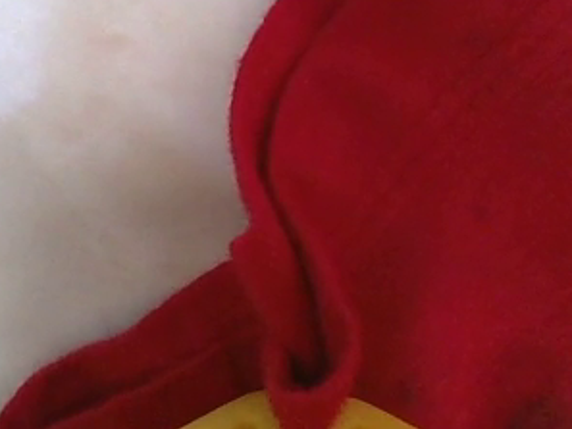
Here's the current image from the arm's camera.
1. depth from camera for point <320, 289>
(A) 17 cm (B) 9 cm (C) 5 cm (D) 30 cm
B
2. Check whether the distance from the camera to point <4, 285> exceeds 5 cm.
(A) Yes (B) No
A
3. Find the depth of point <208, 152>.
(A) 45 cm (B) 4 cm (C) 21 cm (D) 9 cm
D
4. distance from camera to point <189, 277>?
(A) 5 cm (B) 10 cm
B
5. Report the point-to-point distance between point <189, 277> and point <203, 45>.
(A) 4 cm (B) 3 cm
B
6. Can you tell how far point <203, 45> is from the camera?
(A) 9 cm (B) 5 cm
A
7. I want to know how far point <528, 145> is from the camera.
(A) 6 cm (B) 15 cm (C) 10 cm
C
